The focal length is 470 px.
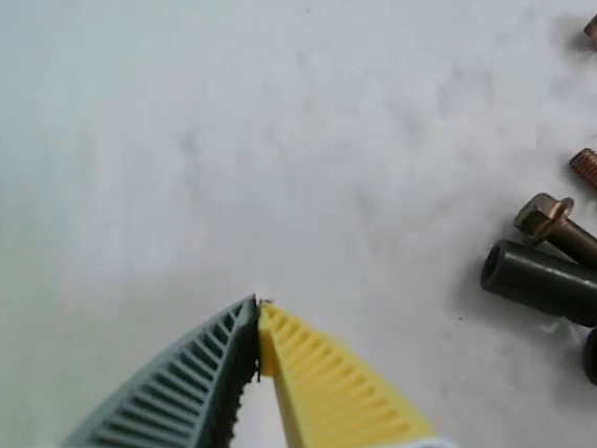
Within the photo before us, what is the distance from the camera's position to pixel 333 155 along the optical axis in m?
0.18

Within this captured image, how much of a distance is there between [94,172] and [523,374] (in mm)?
168

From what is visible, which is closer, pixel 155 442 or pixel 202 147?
pixel 155 442

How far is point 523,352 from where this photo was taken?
6.01 inches

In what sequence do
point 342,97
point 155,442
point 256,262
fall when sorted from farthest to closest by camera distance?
point 342,97, point 256,262, point 155,442

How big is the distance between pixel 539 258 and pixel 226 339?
0.327 ft

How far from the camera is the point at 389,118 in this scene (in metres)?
0.18

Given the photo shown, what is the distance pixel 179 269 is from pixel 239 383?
0.233ft

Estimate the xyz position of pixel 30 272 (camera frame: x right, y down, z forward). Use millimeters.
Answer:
(-97, 18, 169)

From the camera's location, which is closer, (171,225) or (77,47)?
(171,225)

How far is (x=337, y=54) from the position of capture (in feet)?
0.65

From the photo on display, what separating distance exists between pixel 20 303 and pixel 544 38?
0.748 feet

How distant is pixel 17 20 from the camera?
0.21 metres

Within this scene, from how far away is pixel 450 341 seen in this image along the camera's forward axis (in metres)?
0.15

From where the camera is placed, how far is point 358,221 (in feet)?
0.56

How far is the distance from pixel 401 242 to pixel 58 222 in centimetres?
12.8

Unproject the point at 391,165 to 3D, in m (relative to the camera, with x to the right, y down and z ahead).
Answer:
(0.035, -0.022, 0.178)

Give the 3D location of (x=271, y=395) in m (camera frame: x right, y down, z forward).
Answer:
(-0.009, 0.055, 0.151)

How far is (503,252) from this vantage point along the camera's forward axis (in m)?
0.15

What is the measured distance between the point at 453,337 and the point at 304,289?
0.05 m

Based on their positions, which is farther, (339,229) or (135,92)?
(135,92)

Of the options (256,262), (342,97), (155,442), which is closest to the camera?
(155,442)

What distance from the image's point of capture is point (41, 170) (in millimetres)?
184
